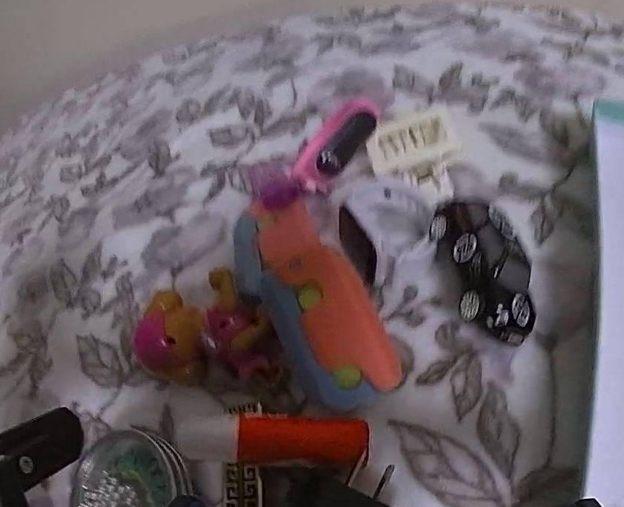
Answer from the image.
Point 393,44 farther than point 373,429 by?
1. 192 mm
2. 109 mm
1.

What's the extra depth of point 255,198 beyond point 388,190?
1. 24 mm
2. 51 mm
2.

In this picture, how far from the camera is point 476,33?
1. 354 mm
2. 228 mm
1.

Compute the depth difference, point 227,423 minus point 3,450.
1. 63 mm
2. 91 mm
1.

